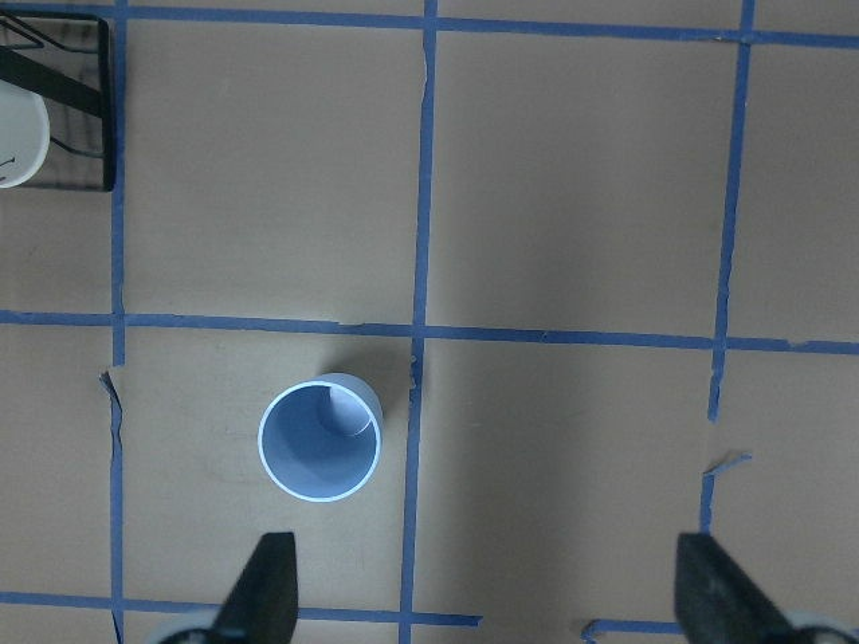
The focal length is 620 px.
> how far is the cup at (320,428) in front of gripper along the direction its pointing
roughly 332 mm
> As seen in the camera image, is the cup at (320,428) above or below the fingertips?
above
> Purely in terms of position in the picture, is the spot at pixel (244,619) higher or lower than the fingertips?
lower
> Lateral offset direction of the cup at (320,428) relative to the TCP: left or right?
left
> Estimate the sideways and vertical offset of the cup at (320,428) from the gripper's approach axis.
left 105 mm, then down 64 mm
